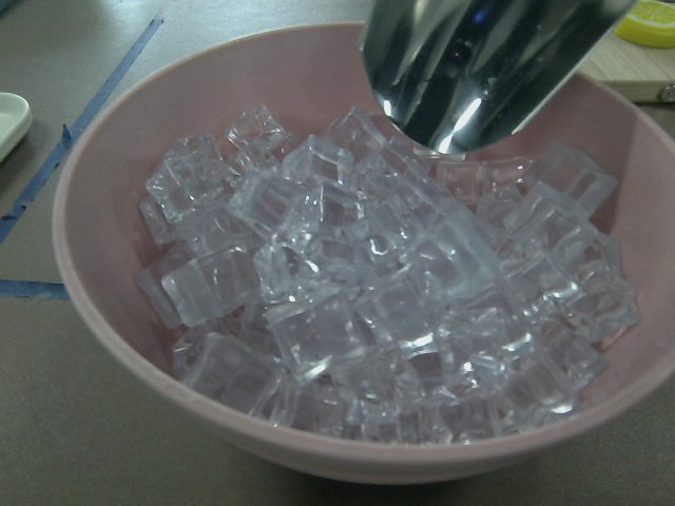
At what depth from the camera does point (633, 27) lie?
40.0 centimetres

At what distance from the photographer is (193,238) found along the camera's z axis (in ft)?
0.59

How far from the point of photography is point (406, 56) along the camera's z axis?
7.74 inches

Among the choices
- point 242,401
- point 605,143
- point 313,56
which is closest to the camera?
point 242,401

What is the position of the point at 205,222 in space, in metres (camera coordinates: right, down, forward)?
(-0.049, -0.012, 0.183)

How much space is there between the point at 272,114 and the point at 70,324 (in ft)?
0.45

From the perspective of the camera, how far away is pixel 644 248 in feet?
0.55

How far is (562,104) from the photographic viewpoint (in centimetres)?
20.2

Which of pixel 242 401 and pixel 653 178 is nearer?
pixel 242 401

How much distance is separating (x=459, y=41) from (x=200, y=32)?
337 mm

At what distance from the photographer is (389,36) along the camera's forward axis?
19.9 cm

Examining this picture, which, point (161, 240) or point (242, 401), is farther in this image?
point (161, 240)

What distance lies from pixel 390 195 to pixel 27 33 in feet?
1.40

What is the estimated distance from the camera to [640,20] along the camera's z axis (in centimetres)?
39.8

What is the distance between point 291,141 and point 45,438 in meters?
0.16

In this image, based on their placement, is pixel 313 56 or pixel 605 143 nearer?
pixel 605 143

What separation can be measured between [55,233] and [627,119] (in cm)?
19.5

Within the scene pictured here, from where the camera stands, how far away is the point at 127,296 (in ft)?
0.53

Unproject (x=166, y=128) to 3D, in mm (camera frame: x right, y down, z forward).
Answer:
(-70, -52, 199)

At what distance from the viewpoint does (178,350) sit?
0.522ft

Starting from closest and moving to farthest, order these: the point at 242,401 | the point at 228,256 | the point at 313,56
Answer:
the point at 242,401 < the point at 228,256 < the point at 313,56

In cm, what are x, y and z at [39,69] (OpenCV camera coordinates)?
(-24.3, -15.2, 39.7)
